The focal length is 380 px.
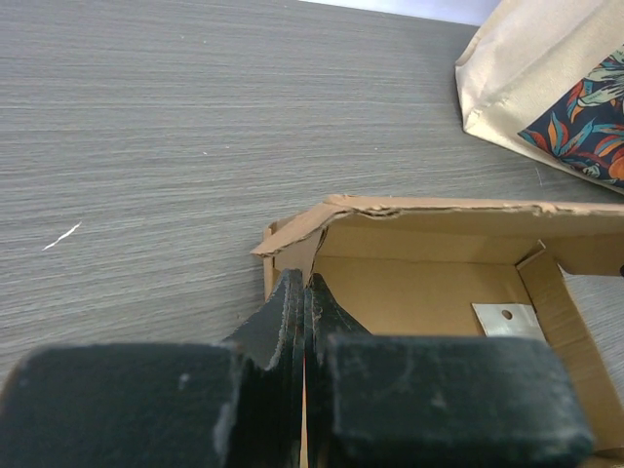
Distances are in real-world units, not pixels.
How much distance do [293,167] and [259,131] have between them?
0.150 feet

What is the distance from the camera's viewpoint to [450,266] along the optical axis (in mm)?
277

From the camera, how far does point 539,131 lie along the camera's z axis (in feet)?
1.293

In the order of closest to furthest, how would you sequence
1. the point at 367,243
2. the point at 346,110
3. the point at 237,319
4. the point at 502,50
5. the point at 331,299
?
the point at 331,299 < the point at 237,319 < the point at 367,243 < the point at 346,110 < the point at 502,50

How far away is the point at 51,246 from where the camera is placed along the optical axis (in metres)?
0.217

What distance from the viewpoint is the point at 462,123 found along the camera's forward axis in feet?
1.391

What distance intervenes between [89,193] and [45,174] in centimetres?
3.1

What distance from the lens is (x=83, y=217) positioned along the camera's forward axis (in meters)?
0.232

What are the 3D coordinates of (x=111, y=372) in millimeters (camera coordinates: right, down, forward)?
(-17, 12, 32)

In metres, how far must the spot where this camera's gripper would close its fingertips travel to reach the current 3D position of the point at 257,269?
0.102

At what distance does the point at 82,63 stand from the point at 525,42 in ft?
1.328

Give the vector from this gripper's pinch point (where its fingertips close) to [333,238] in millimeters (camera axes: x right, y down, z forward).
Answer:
(17, -17, 93)

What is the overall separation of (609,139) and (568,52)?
10.0 cm

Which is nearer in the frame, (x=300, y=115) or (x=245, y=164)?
(x=245, y=164)

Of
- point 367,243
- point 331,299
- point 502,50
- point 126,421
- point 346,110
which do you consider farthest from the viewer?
point 502,50

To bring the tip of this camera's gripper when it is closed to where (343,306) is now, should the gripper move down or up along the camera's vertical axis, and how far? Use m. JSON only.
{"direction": "down", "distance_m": 0.026}

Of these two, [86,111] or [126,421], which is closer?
[126,421]

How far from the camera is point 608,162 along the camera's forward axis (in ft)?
1.270

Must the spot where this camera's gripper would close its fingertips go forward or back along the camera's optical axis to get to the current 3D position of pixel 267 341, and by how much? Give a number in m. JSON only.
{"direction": "back", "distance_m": 0.068}

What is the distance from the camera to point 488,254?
272mm

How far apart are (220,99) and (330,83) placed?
12.3 cm

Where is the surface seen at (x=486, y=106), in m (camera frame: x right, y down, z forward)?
(0.182, -0.136, 0.399)

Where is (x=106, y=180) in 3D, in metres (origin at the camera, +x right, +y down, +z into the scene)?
(-0.137, -0.037, 0.252)

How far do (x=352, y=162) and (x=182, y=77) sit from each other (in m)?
0.167

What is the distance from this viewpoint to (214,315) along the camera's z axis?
0.221m

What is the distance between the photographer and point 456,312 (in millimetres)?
259

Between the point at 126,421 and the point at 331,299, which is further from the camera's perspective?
the point at 331,299
